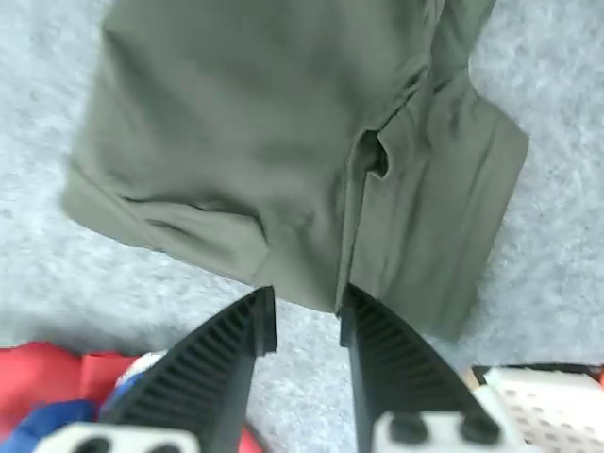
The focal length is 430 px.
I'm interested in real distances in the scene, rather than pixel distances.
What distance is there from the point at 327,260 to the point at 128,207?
106mm

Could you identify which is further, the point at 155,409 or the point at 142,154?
the point at 142,154

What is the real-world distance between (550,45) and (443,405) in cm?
18.3

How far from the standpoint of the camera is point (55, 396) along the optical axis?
0.245 meters

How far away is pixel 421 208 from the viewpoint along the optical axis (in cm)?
21.8

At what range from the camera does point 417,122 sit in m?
0.205

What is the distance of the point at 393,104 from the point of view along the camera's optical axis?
205 mm

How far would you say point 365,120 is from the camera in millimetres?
210

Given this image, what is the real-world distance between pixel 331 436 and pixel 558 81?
0.225 metres

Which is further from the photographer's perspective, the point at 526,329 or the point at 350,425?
the point at 350,425

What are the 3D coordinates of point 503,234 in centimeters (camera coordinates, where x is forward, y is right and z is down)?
(21.7, 10.3, 0.3)

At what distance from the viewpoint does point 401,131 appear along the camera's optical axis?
0.205 m

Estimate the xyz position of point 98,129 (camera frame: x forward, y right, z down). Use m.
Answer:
(0.225, -0.106, -0.051)

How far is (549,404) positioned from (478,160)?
5.06 inches

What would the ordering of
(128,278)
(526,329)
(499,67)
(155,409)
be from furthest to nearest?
1. (128,278)
2. (526,329)
3. (499,67)
4. (155,409)

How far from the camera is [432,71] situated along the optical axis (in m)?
0.202

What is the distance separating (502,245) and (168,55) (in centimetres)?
19.5

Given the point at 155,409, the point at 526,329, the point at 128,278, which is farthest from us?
the point at 128,278

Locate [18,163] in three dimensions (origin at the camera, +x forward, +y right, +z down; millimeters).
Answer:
(243, -161, -36)

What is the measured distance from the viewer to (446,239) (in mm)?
221

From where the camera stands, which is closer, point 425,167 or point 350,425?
point 425,167

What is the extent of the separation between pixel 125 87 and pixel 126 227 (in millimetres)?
73

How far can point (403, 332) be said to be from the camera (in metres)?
0.107
